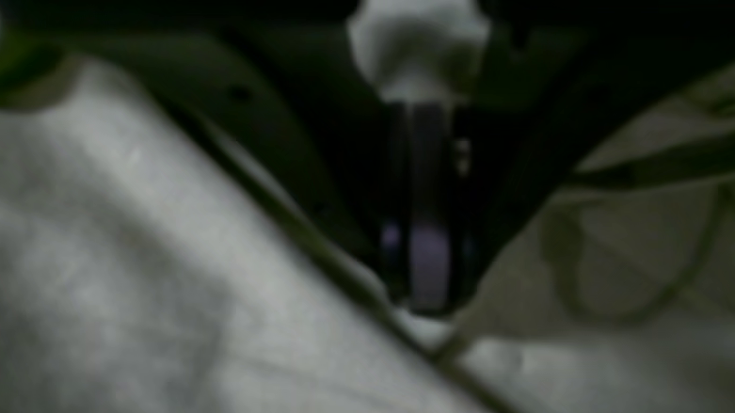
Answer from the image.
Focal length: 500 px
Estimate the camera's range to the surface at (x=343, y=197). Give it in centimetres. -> Somewhere near 8.2 cm.
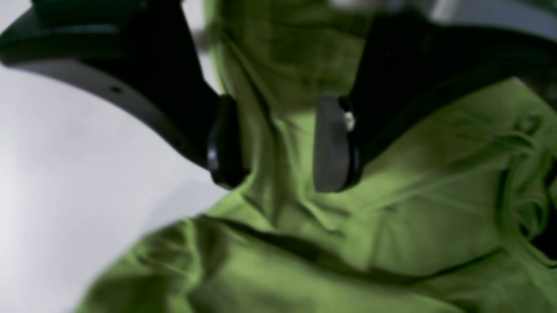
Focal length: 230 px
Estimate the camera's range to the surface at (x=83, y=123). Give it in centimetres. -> Somewhere near 10.9 cm.
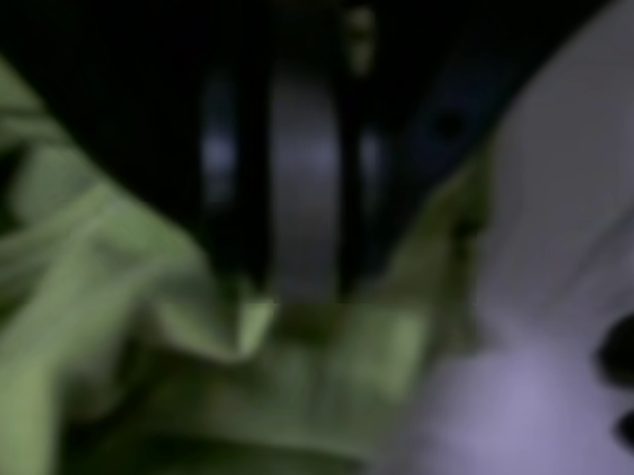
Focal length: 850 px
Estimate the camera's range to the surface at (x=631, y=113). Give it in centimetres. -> Somewhere near 28.9 cm.
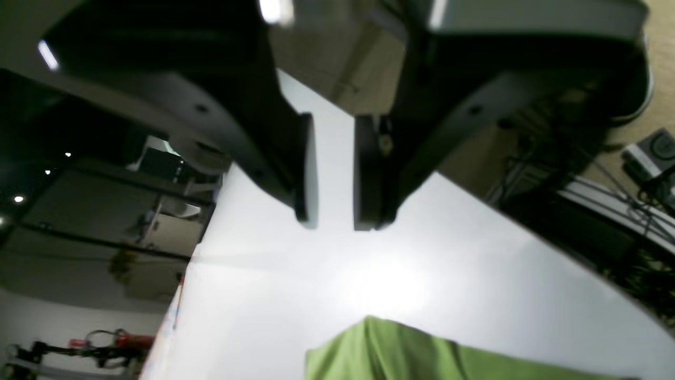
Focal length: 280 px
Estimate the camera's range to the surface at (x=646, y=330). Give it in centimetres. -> Somewhere near 8.6 cm.
